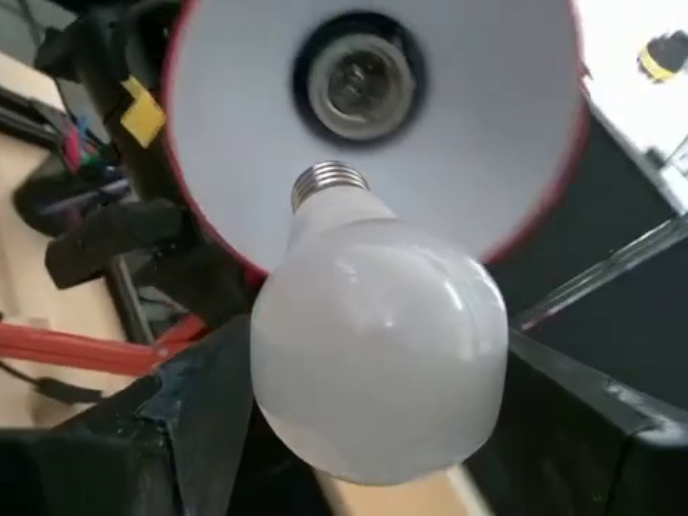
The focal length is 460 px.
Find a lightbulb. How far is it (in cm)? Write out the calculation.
Location: (380, 314)
Edge pixels: (337, 477), (418, 232)
Apparent size = √((418 − 337)² + (477 − 232)²) = 258 px
Real size ≈ 5.4 cm
Depth = focal length × real size / apparent size = 460 × 5.4 / 258 = 9.6 cm
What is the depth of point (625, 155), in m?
1.40
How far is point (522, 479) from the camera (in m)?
0.08
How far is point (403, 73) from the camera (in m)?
0.18
